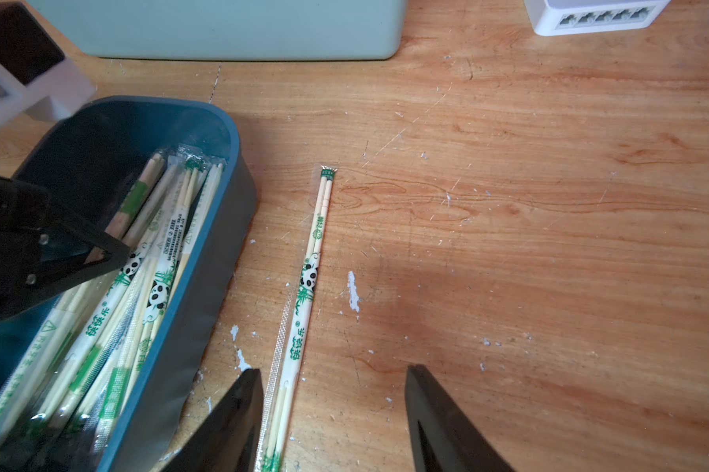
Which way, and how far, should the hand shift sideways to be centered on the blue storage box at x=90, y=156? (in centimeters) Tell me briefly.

Roughly 21.1 cm left.

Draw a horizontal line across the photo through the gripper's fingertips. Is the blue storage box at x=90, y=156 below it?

No.

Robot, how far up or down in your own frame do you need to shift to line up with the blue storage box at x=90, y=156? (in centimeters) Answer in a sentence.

I'd say 3.9 cm up.

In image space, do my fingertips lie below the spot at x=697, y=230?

Yes.

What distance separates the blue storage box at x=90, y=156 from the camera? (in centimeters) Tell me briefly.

About 22.7 cm.

